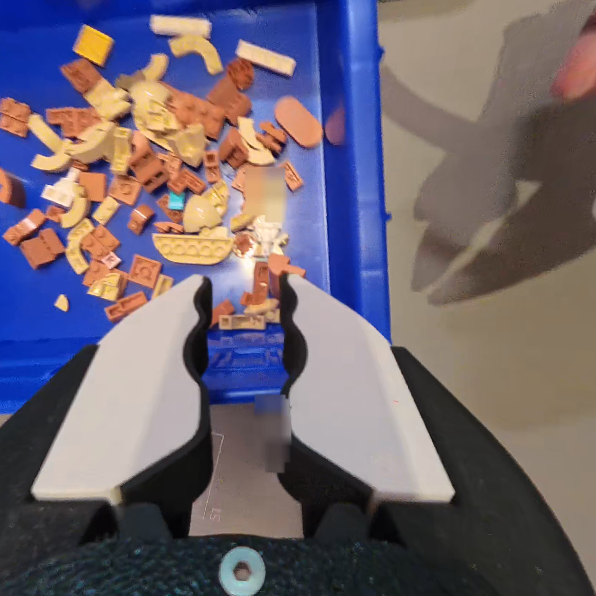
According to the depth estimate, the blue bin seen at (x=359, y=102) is 183 mm from the camera.
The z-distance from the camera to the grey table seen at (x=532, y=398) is 250 mm.
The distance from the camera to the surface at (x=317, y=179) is 231 mm.
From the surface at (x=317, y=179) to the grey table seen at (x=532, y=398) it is 184 mm.
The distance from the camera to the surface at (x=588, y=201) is 250 mm.
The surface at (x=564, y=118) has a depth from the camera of 247 mm.
